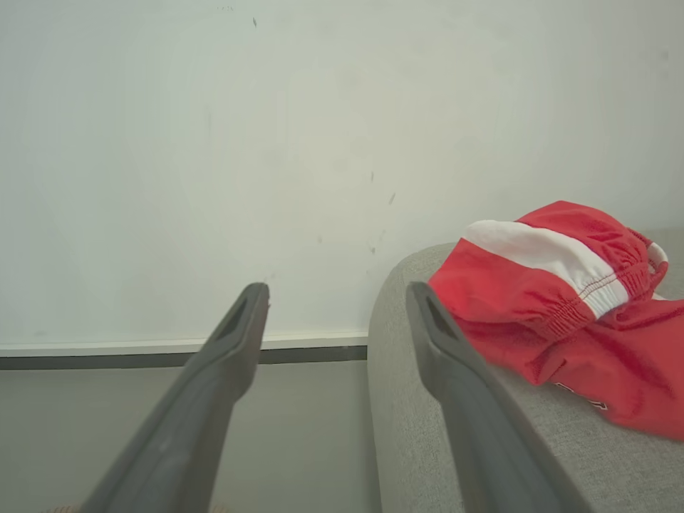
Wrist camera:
Need depth of the shorts near (578, 314) from the camera. 188 mm.
ok so the spot at (370, 137) and the spot at (276, 375), which one is further away from the camera in this shot The spot at (276, 375).
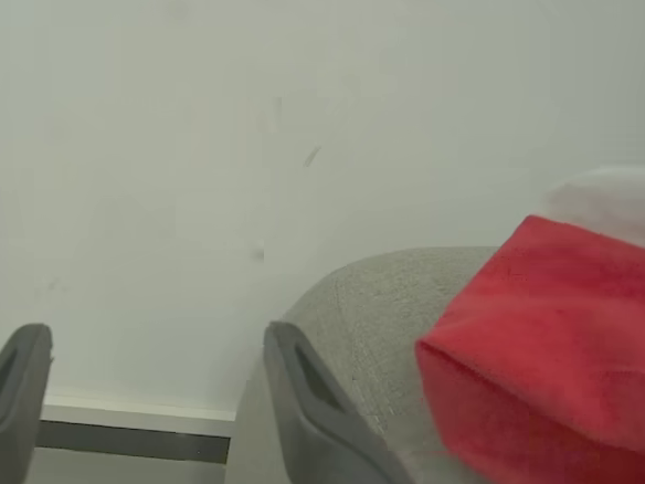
Need depth of the spot at (592, 282) from the camera. 184 mm.
ok so the spot at (263, 38) and the spot at (172, 307), which one is further away from the camera in this shot The spot at (172, 307).
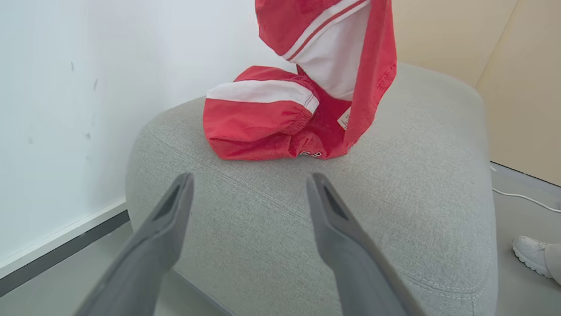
Need depth of the spot at (179, 6) from the camera. 572 mm.
ok so the spot at (44, 117) and the spot at (532, 125), which one is further away from the camera in this shot The spot at (532, 125).
